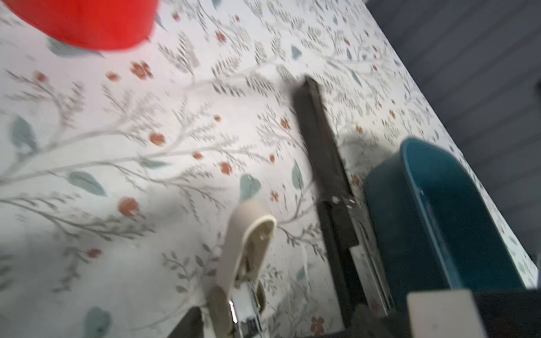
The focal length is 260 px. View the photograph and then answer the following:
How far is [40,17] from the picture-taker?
7.14 inches

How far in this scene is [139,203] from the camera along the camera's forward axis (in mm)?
174

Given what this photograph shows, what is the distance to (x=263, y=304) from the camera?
18.2cm

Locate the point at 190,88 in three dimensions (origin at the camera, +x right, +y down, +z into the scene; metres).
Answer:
(-0.071, -0.067, 0.239)

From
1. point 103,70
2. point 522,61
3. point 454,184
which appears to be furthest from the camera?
point 522,61

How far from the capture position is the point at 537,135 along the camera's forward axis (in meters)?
0.527

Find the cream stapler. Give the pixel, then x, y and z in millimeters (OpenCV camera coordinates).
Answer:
(246, 302), at (-15, 78, 166)

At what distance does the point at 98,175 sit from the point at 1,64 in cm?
8.6

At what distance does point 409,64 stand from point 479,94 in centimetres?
17.2

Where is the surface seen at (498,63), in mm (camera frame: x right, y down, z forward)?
(485, -209, 550)

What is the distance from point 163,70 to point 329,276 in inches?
8.73

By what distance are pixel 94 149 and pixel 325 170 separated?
0.197 metres

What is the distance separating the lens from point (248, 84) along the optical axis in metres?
0.284

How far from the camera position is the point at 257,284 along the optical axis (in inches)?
6.95

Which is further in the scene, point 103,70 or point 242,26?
point 242,26

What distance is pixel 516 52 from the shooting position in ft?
1.728

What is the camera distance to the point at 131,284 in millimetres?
153
